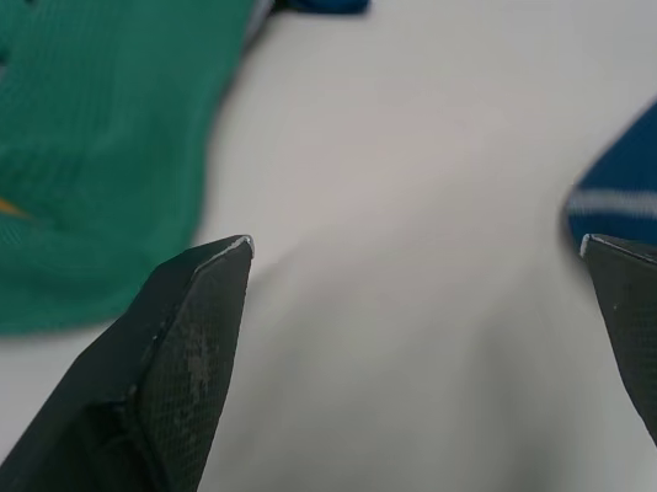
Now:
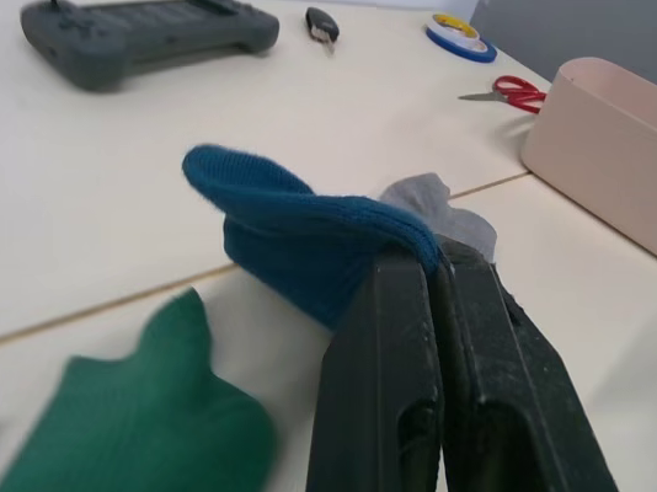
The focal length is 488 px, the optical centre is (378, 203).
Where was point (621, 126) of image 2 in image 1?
out of view
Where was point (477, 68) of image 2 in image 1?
out of view
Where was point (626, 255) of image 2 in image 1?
out of view
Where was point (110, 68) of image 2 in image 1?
out of view
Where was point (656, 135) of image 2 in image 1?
out of view
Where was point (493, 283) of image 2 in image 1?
on the gripper
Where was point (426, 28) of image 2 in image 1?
out of view
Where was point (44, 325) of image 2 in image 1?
out of view
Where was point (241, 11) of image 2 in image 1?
out of view
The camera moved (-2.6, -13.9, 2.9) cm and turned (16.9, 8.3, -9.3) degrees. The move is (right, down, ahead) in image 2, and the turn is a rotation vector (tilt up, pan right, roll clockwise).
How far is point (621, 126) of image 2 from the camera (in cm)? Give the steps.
Match in image 1: out of view, so can't triangulate
Depth by eye ≈ 40.7 cm
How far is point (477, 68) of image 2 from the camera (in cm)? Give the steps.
Match in image 1: out of view, so can't triangulate
Depth by eye ≈ 68.4 cm
